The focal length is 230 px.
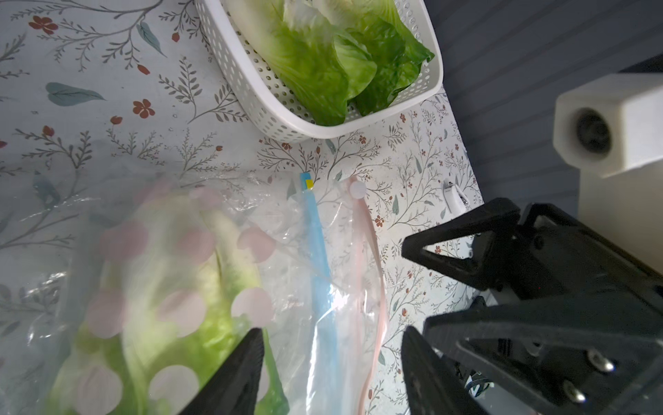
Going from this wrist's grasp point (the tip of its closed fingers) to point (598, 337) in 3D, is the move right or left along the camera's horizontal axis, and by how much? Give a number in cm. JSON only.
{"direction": "right", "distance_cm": 9.4}

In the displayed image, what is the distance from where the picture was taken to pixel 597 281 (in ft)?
0.34

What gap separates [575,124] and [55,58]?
35.1cm

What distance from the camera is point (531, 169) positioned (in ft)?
1.74

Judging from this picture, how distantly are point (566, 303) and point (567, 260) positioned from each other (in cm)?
3.8

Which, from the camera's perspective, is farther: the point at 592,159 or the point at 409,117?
the point at 409,117

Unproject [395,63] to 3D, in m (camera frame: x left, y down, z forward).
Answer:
(-0.078, -0.164, 0.283)

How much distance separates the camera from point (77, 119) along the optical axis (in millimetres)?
188

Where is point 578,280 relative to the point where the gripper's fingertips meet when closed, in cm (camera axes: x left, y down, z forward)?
(-11.8, -1.7, 1.6)

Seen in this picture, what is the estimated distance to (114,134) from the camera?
20.0cm

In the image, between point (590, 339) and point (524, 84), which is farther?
point (524, 84)

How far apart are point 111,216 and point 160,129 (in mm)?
84

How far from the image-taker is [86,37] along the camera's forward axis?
0.20 m

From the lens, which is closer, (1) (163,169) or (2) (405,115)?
(1) (163,169)

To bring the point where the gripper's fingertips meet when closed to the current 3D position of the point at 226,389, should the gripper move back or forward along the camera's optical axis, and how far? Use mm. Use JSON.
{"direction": "back", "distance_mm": 31}

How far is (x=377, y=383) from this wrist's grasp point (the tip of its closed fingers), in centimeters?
29.4

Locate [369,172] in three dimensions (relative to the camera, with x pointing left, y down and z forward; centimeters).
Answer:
(-6.2, -5.3, 37.5)

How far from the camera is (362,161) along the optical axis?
36.9 cm

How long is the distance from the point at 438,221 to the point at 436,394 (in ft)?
1.46

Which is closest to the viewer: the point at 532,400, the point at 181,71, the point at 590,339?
the point at 590,339

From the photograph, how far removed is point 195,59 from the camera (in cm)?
24.8

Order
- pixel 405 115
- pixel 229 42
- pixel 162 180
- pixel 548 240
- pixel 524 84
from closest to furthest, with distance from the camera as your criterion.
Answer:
pixel 548 240 → pixel 229 42 → pixel 162 180 → pixel 405 115 → pixel 524 84

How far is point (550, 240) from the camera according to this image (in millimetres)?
130

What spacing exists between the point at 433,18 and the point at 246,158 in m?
0.59

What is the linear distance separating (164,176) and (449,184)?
0.50m

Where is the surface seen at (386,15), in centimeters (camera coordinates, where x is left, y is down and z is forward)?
(-7.1, -22.7, 29.5)

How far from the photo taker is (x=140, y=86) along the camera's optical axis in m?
0.22
